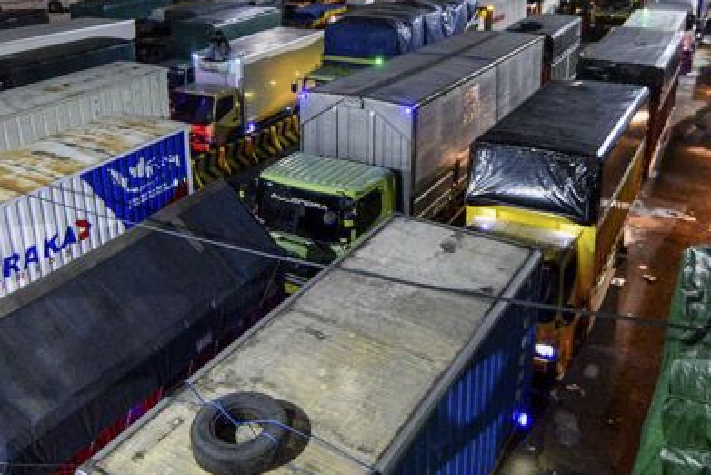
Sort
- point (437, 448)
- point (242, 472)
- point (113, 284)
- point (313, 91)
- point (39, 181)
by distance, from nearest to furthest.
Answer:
point (242, 472) < point (437, 448) < point (113, 284) < point (39, 181) < point (313, 91)

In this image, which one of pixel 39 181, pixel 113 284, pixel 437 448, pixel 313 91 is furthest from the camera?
pixel 313 91

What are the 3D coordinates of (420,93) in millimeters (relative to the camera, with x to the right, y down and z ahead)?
(1287, -2901, 12967)

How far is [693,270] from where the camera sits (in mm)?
8041

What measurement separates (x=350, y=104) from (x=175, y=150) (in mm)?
3578

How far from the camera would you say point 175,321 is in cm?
837

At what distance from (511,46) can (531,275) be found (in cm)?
1116

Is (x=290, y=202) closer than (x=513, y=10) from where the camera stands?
Yes

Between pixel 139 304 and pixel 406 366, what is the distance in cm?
367

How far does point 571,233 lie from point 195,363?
622cm

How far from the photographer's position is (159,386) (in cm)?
819

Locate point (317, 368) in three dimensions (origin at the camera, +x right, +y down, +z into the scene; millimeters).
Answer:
(-405, 1277, 6651)

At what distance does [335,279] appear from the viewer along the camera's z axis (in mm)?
8140

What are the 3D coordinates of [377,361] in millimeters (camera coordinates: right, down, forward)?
(189, 1205, 6728)

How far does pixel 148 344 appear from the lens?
798cm

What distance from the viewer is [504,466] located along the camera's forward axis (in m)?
9.37

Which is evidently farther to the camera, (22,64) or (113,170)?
(22,64)

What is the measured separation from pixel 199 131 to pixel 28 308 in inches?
413

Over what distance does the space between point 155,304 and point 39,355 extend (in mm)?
1602

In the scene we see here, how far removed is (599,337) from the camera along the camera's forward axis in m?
12.0

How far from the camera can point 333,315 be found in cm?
745

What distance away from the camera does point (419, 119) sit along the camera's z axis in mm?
12385

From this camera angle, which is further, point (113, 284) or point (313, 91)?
point (313, 91)
